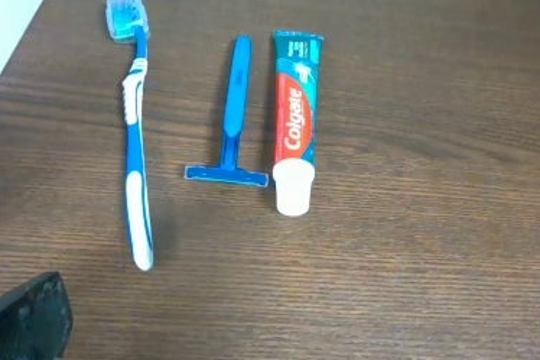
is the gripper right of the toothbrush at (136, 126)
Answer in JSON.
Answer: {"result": true}
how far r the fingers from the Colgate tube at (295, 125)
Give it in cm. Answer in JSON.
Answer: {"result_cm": 17.3}
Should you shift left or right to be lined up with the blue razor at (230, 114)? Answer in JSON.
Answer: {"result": "left"}
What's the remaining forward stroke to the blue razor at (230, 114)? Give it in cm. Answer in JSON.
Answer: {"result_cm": 17.5}
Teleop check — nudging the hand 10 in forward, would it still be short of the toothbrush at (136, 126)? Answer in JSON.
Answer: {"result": false}
